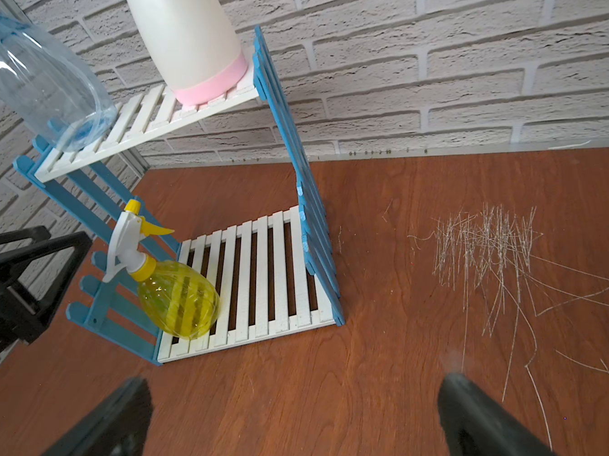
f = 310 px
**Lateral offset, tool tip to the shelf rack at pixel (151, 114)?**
Looks like 16.7 centimeters to the left.

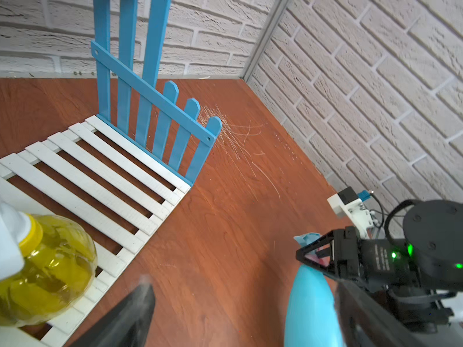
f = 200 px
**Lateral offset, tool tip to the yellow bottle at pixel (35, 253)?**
Looks like 15.7 centimeters to the left.

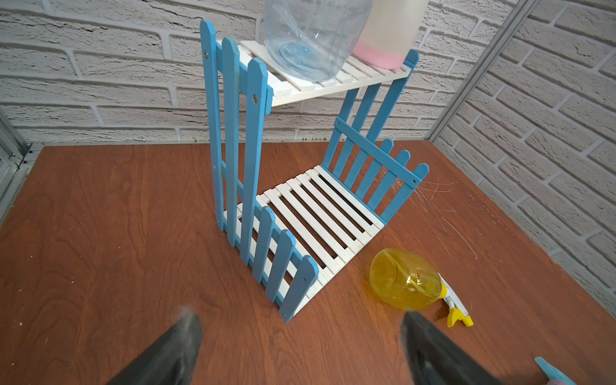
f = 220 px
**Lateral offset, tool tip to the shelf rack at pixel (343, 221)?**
Looks like 8.6 centimeters to the right.

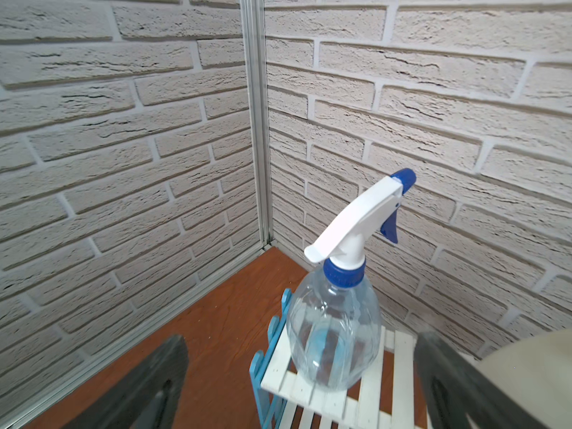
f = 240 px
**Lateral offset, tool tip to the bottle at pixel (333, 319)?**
Looks like 2.3 centimeters to the right.

